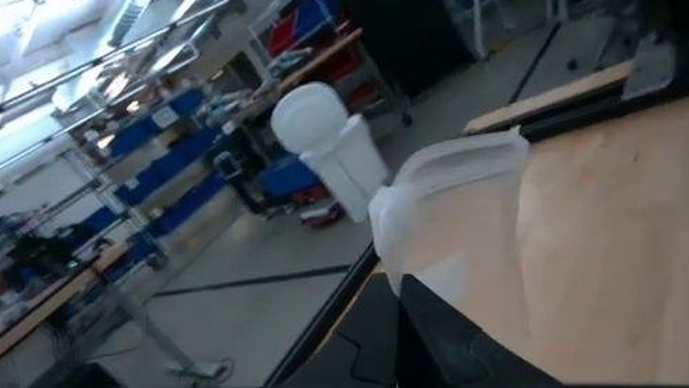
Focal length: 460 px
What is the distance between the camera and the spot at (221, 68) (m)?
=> 5.50 meters
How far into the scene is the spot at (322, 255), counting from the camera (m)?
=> 2.91 meters
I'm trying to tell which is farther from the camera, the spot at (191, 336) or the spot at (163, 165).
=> the spot at (163, 165)
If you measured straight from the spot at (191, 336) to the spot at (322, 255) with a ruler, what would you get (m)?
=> 1.06 meters
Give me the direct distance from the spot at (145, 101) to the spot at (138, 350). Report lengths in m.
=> 3.16 meters
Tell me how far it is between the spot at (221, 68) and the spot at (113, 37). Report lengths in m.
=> 1.26 meters
